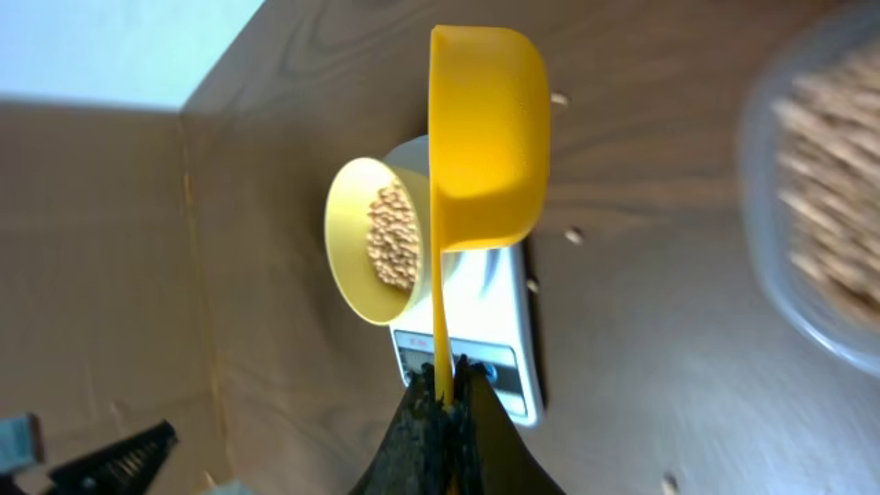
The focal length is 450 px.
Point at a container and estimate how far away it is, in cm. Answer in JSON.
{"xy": [844, 336], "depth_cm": 14.4}
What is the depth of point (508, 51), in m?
0.108
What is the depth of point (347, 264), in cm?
36.0
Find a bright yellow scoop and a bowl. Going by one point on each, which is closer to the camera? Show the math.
Bright yellow scoop: pixel (487, 94), depth: about 10.4 cm
Bowl: pixel (377, 301), depth: about 34.3 cm
Comparison: 10.4 < 34.3
Answer: bright yellow scoop
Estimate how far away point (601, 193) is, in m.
0.272
